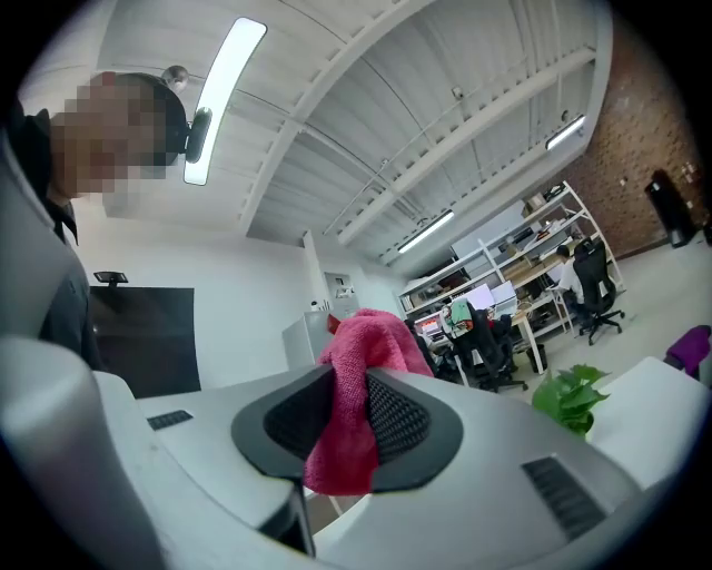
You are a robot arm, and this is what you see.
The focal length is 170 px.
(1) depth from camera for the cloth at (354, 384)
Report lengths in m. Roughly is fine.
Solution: around 0.1 metres
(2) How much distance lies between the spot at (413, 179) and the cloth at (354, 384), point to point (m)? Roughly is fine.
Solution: around 2.3 metres
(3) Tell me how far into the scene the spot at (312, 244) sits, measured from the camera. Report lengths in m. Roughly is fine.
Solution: around 2.4 metres
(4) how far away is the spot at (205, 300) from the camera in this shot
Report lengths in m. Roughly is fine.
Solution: around 1.3 metres
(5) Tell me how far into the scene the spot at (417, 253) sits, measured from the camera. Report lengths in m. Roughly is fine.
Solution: around 3.6 metres
